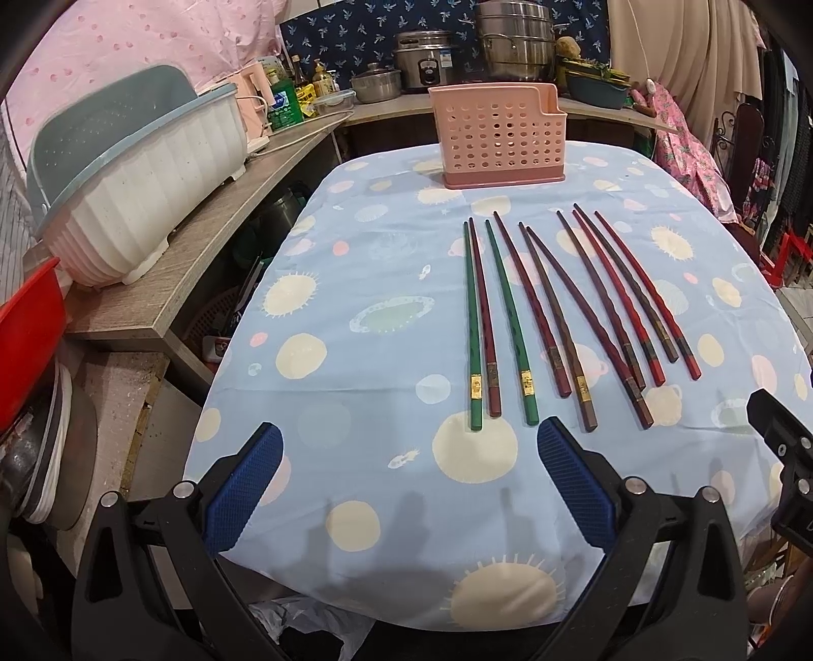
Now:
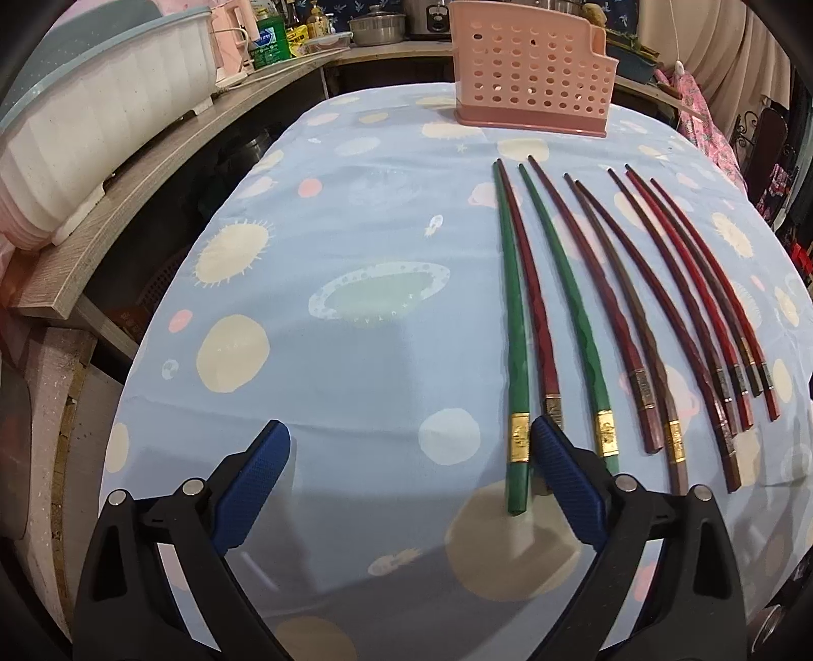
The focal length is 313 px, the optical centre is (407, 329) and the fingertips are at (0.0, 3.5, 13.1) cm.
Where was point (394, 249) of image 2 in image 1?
[400, 289]
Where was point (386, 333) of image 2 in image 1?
[397, 337]
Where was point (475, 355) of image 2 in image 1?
[448, 345]
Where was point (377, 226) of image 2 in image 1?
[389, 274]
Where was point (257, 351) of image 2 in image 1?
[318, 353]
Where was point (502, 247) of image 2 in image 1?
[467, 282]
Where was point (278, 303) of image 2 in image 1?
[329, 325]
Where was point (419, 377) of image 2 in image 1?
[416, 359]
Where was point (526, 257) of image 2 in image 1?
[481, 287]
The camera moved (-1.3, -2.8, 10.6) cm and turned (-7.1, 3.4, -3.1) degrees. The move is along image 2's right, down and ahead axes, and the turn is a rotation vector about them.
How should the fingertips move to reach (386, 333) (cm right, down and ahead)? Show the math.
In image 1: (397, 337)
Lens distortion: small
With the camera's turn undone = (397, 337) rotated by (7.1, -3.4, 3.1) degrees = (379, 297)
Shift in y = 297 - 333 = -36 px
Pixels from centre = 297 - 329 = -32 px
Depth = (focal length * move down - pixels from centre * move ahead) / shift = (313 * (-2.8) - (-32) * 10.6) / (-36) = (-876.4 - (-339.2)) / (-36) = -537.2 / (-36) = 14.9 cm
Right of the camera = (x - centre x) * depth / focal length = (386 - 407) * 14.9 / 313 = -1.0 cm
Down from the camera = (y - centre y) * depth / focal length = (333 - 329) * 14.9 / 313 = 0.2 cm
From the fingertips = (right, down, depth) - fingertips = (-1.0, 0.2, 14.9) - (0.0, 3.5, 13.1) = (-1.0, -3.3, 1.8) cm
If I closed now, would that point be between the fingertips? no
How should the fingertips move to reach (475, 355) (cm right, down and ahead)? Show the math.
In image 1: (448, 345)
Lens distortion: small
With the camera's turn undone = (448, 345) rotated by (7.1, -3.4, 3.1) degrees = (429, 308)
Shift in y = 308 - 355 = -47 px
Pixels from centre = 308 - 329 = -21 px
Depth = (focal length * move down - pixels from centre * move ahead) / shift = (313 * (-2.8) - (-21) * 10.6) / (-47) = (-876.4 - (-222.6)) / (-47) = -653.8 / (-47) = 13.9 cm
Right of the camera = (x - centre x) * depth / focal length = (475 - 407) * 13.9 / 313 = 3.0 cm
Down from the camera = (y - centre y) * depth / focal length = (355 - 329) * 13.9 / 313 = 1.2 cm
From the fingertips = (right, down, depth) - fingertips = (3.0, 1.2, 13.9) - (0.0, 3.5, 13.1) = (3.0, -2.3, 0.8) cm
If I closed now, would that point be between the fingertips? no
